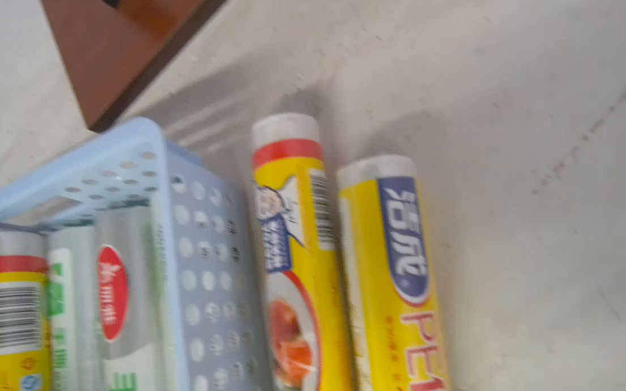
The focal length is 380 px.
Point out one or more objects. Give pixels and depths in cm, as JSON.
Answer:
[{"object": "basket", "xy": [211, 274], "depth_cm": 19.4}]

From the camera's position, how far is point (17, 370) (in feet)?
0.698

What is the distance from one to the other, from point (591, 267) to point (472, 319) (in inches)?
2.07

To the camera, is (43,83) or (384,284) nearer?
(384,284)

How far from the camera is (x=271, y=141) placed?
0.204m

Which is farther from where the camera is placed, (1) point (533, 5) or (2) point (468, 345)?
(1) point (533, 5)

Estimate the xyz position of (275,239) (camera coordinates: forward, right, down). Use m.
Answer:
(0.193, -0.020, 0.022)

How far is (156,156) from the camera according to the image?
19.2 cm

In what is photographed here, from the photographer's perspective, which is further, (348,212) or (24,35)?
(24,35)

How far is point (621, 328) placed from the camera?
6.48 inches

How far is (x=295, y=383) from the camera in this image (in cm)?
17.5

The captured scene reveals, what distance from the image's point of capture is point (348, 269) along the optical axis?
18.5cm

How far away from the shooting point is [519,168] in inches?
7.55

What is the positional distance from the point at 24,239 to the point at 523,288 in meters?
0.296

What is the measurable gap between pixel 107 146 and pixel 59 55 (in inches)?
8.49

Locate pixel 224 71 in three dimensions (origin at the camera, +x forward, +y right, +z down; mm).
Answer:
(276, -64, -80)

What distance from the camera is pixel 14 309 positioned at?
22.2 cm
